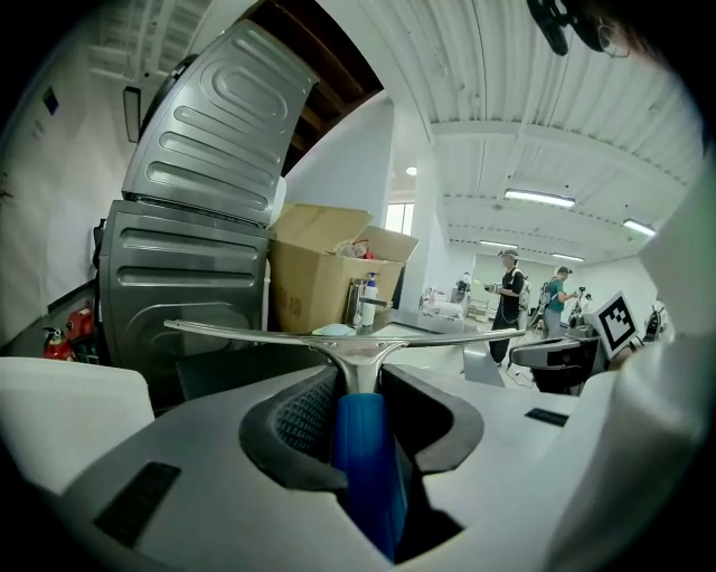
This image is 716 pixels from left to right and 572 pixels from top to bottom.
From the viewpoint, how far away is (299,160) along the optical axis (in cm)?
162.1

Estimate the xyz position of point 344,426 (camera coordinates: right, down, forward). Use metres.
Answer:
(-0.007, 0.072, 0.071)

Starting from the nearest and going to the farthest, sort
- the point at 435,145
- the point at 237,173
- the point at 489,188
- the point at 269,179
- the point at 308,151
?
the point at 237,173
the point at 269,179
the point at 308,151
the point at 435,145
the point at 489,188

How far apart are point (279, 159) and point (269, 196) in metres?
0.159

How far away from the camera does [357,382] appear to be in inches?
3.66

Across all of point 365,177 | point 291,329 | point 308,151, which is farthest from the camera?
point 308,151

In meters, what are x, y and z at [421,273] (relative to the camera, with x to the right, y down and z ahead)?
(0.769, -0.147, 2.001)

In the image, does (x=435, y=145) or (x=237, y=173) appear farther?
(x=435, y=145)

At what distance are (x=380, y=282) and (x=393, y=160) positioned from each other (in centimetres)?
123.6

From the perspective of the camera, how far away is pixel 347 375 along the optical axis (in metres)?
0.096

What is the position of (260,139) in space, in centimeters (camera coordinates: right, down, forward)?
(-35.0, -52.2, 43.9)

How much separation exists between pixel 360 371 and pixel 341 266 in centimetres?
47.7

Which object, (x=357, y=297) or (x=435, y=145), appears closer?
(x=357, y=297)

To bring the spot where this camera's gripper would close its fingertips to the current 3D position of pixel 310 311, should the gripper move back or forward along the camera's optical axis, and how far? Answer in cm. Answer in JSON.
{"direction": "forward", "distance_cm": 49.0}

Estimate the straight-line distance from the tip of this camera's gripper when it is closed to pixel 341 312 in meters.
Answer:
0.520

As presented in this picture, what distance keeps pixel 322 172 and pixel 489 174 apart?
281.2 cm

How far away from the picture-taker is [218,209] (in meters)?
0.404

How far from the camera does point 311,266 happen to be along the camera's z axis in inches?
22.69

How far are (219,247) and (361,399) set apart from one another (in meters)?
0.590

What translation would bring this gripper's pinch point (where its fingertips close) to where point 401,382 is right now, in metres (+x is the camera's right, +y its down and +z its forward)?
(0.014, -0.002, -0.029)

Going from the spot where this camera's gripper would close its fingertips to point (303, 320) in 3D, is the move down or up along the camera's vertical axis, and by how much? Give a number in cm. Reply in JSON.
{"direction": "down", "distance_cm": 8.1}

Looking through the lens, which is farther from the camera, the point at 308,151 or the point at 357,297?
the point at 308,151

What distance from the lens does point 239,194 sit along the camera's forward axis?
449 millimetres

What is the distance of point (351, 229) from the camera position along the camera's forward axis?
0.591 metres

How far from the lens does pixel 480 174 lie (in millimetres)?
2271

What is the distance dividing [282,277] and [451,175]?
3.456m

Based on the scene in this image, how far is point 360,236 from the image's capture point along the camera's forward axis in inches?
48.35
